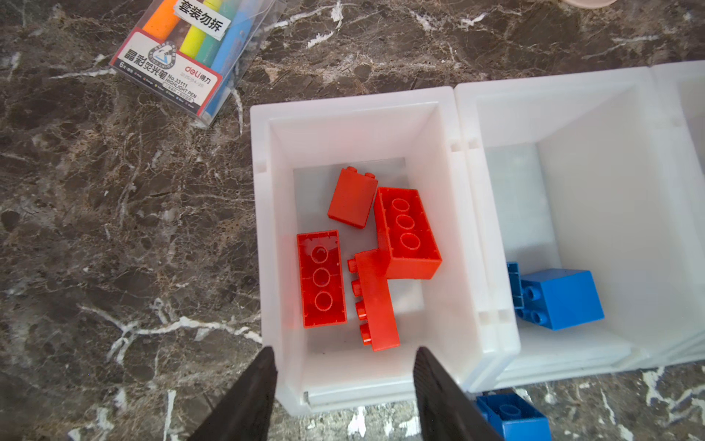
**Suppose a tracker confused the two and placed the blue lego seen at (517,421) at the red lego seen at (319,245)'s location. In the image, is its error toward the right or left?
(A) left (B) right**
A

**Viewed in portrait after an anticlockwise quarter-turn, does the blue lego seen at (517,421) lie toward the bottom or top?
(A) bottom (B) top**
B

